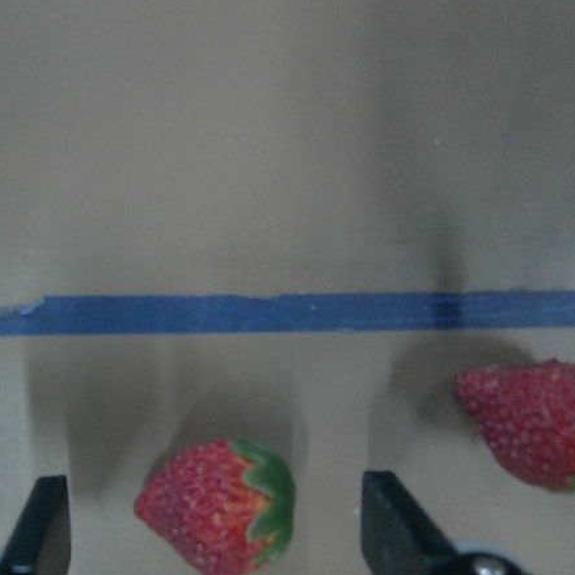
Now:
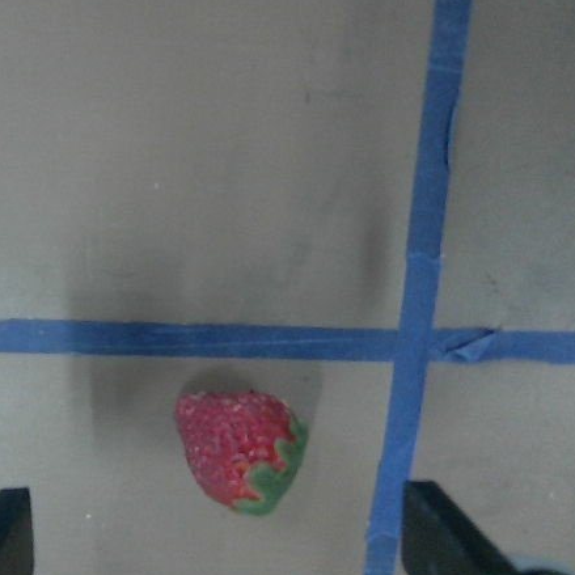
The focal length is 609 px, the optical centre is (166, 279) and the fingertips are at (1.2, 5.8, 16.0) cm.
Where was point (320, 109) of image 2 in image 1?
out of view
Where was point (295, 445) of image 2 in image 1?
out of view
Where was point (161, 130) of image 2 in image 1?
[441, 79]
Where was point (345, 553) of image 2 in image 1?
out of view
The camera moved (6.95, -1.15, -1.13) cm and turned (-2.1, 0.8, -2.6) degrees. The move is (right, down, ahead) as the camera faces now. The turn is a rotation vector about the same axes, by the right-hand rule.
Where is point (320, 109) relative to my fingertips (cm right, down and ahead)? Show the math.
In image 1: out of view, so can't triangulate
Estimated depth ≈ 16.0 cm
Right of the camera = (x − centre x) × depth ÷ focal length = (320 − 166) × 16.0 ÷ 609 = 4.0 cm
Down from the camera = (y − centre y) × depth ÷ focal length = (109 − 279) × 16.0 ÷ 609 = -4.5 cm
From the fingertips = (right, down, depth) − fingertips = (4.0, -4.5, 16.0) − (1.2, 5.8, 16.0) = (2.8, -10.3, 0.0) cm
If I closed now, would that point be between the fingertips? no
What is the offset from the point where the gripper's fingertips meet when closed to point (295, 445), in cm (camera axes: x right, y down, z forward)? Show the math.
In image 1: out of view, so can't triangulate
Estimated depth ≈ 15.3 cm
Right of the camera = (x − centre x) × depth ÷ focal length = (295 − 166) × 15.3 ÷ 609 = 3.2 cm
Down from the camera = (y − centre y) × depth ÷ focal length = (445 − 279) × 15.3 ÷ 609 = 4.2 cm
From the fingertips = (right, down, depth) − fingertips = (3.2, 4.2, 15.3) − (1.2, 5.8, 16.0) = (2.0, -1.6, -0.7) cm
If I closed now, would that point be between the fingertips? maybe
